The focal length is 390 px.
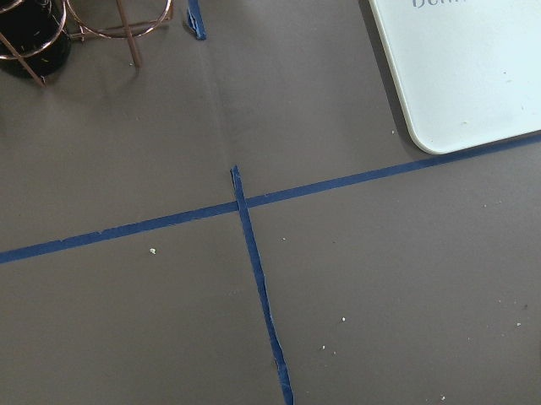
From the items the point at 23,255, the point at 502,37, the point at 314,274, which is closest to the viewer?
the point at 23,255

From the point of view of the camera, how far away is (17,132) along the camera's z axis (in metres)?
0.36

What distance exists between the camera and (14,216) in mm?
347

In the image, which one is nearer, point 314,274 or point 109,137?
point 109,137

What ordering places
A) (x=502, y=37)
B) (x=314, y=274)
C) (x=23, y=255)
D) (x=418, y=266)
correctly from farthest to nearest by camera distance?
1. (x=502, y=37)
2. (x=418, y=266)
3. (x=314, y=274)
4. (x=23, y=255)

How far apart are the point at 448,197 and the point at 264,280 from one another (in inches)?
9.17

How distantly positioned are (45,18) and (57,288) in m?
0.23

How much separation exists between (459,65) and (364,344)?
346 mm

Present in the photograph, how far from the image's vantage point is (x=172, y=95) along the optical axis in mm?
392

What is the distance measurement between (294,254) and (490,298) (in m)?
0.24

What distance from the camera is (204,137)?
1.294ft

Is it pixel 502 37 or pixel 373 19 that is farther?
pixel 502 37

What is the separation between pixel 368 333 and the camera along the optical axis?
407mm

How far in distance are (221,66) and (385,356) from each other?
34.6 centimetres

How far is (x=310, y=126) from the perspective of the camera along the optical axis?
42.1 cm

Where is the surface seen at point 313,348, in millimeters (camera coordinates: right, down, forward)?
(42, 143, 392)

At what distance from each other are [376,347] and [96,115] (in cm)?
36.2

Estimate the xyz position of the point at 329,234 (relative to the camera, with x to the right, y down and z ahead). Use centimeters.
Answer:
(6.1, 3.1, 41.1)

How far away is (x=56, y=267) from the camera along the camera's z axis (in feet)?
1.15

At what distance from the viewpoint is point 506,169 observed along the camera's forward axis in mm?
472

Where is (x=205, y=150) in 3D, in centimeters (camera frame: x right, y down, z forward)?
(-6.5, -5.4, 39.3)

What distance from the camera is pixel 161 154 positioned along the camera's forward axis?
382 mm

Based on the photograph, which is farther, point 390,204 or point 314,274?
point 390,204
